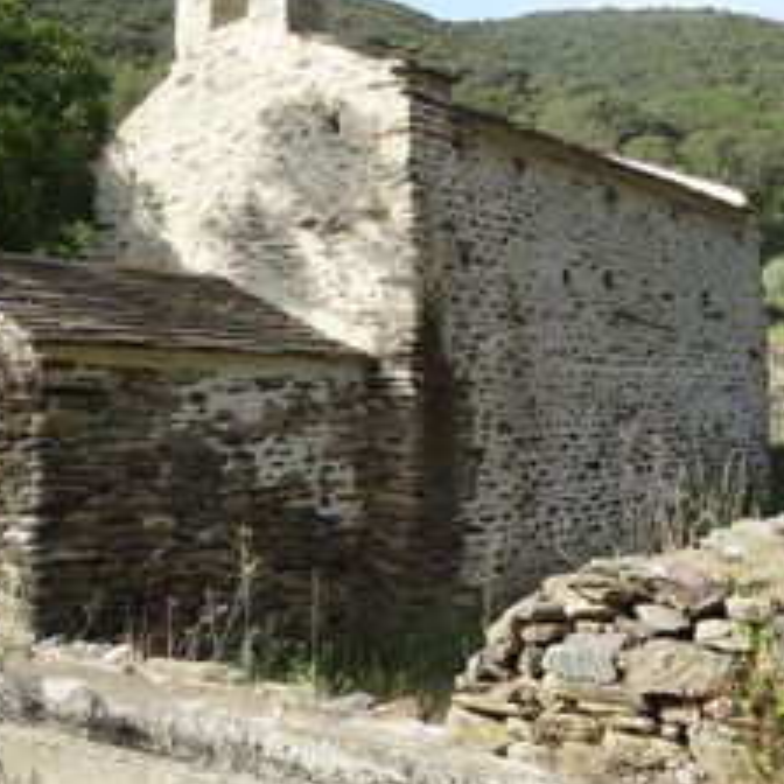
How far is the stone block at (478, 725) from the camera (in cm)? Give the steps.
Endpoints: (445, 715), (515, 742)
Actual size ~ 38.2 cm
Size in the image = sqrt((515 - 445)**2 + (742 - 715)**2) = 75 px
Focal length ~ 1130 px
Distance = focal length * actual size / size in the image = 1130 * 38.2 / 75 = 575.5 cm
